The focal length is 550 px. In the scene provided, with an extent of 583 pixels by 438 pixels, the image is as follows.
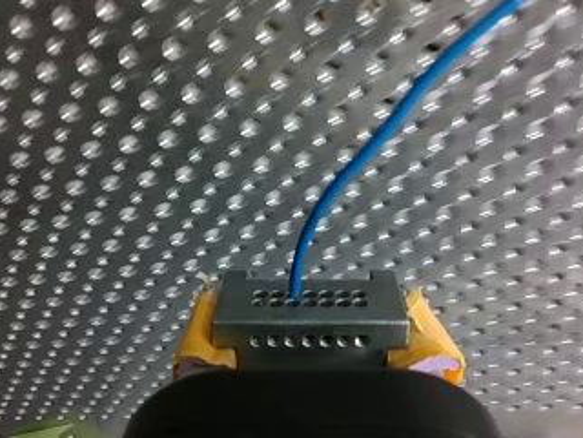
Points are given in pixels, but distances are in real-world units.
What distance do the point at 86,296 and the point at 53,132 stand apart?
120 millimetres

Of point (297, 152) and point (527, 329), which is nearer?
point (297, 152)

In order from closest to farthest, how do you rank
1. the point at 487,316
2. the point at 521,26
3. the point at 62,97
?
the point at 521,26, the point at 62,97, the point at 487,316

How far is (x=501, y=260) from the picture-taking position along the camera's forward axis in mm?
276

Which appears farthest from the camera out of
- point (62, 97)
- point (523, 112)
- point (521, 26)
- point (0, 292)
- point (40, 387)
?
point (40, 387)

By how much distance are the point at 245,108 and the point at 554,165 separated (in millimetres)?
137

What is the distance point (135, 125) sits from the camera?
0.253 metres

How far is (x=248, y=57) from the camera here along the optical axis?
226 mm

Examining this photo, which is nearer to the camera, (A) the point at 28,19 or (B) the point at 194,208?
(A) the point at 28,19

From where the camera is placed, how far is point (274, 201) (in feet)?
0.890

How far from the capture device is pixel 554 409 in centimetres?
35.0

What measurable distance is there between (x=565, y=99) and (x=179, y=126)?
0.163 m

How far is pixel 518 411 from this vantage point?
357 millimetres

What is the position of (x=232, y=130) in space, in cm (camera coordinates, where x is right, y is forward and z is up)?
(-2.7, 24.8, 4.0)

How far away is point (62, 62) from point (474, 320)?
24.5 cm

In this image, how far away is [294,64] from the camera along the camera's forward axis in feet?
0.738

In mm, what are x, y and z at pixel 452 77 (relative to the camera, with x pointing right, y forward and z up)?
(64, 220, 56)

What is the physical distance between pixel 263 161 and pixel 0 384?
30.3 cm

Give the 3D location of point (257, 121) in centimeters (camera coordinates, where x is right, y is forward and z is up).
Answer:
(-1.5, 24.4, 4.3)

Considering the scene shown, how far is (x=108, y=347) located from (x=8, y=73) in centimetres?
19.4

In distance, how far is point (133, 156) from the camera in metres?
0.264

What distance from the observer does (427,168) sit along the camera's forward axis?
0.813ft
